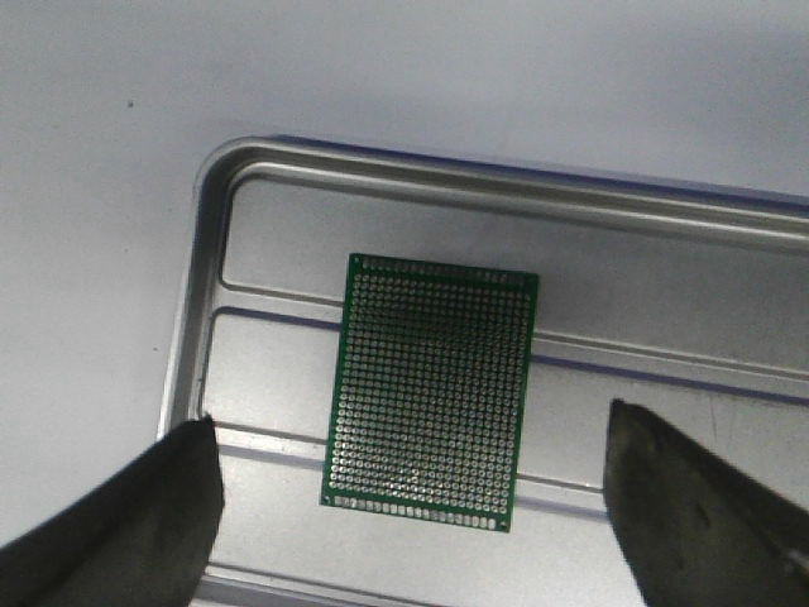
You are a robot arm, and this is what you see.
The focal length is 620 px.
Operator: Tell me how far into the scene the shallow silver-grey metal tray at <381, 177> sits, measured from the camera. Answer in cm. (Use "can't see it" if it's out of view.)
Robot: It's 19.9cm away.
